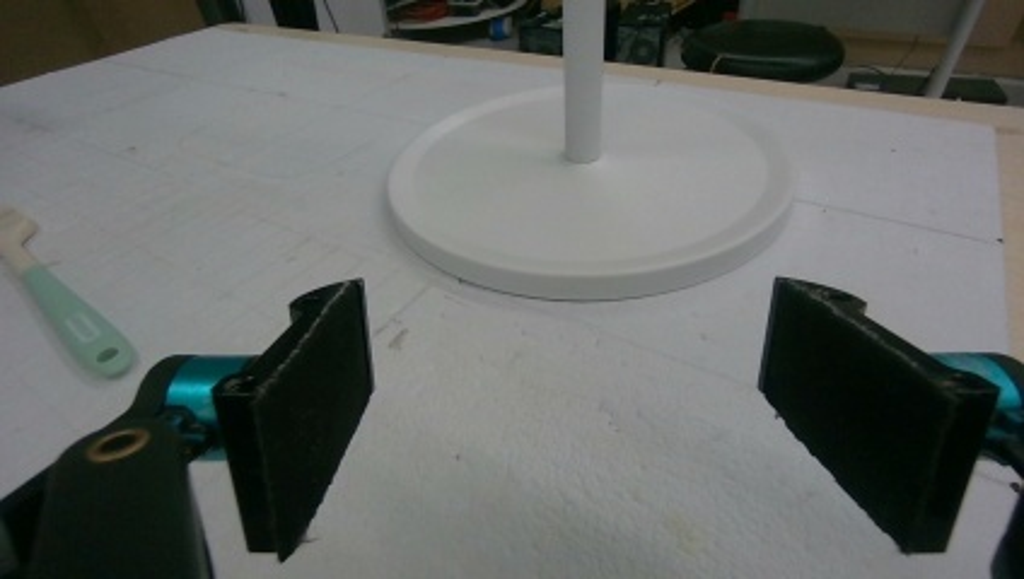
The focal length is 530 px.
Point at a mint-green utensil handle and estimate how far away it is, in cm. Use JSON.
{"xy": [95, 341], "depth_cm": 20.8}
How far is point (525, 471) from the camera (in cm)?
15.1
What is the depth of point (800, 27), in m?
1.09
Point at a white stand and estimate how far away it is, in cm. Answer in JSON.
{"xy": [619, 218], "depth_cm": 22.8}
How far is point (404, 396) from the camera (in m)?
0.18
